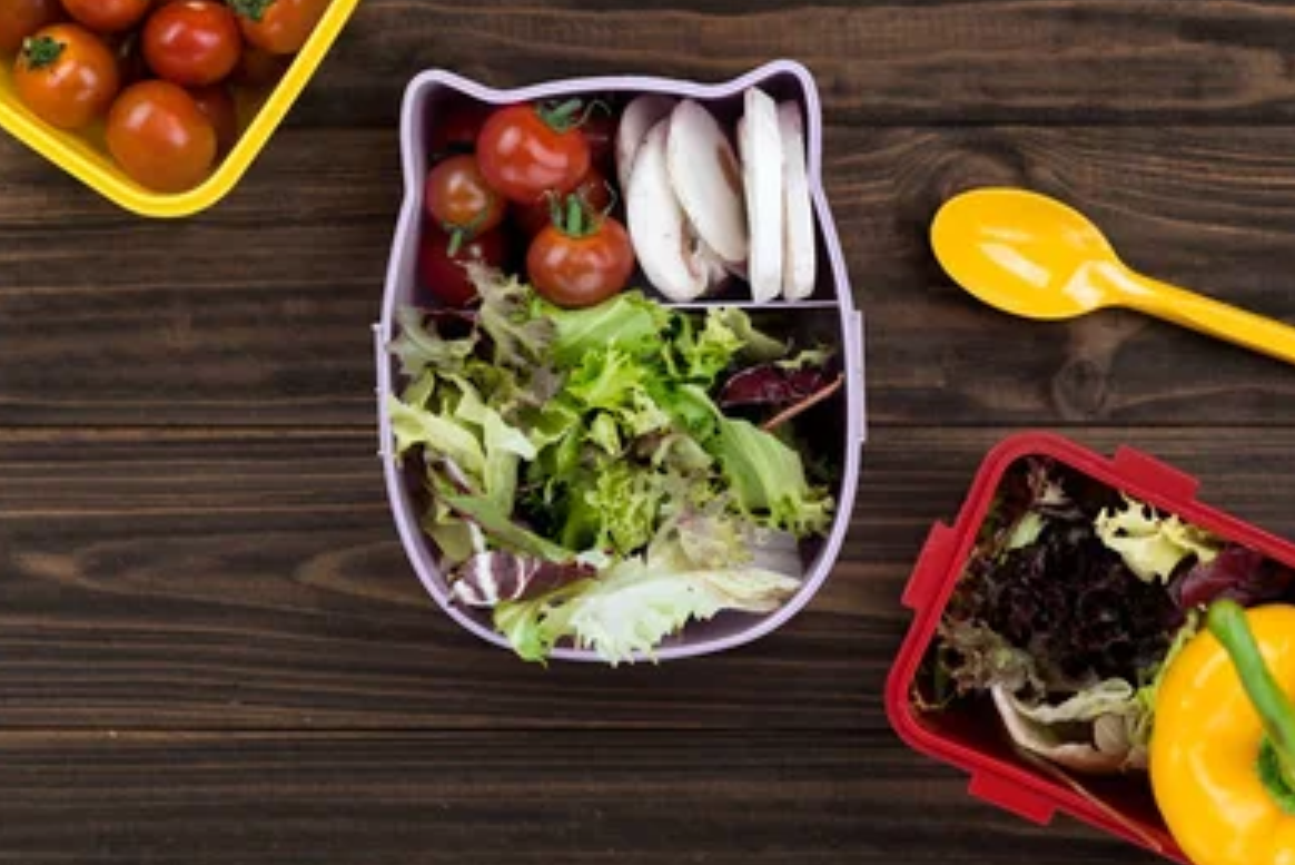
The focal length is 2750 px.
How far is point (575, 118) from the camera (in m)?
0.745
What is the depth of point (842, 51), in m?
0.789
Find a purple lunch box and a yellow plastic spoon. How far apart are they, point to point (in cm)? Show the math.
Purple lunch box: at (789, 315), depth ≈ 76.0 cm
Yellow plastic spoon: at (1093, 278), depth ≈ 77.7 cm
Difference across the image ≈ 8.7 cm
Depth difference = 77.7 − 76.0 = 1.7 cm
Straight-line distance = √(difference across the image² + depth difference²) = √(8.7² + 1.7²) = 8.9 cm
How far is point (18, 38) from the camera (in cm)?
76.4
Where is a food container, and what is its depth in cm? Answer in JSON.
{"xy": [1129, 796], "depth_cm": 74.0}
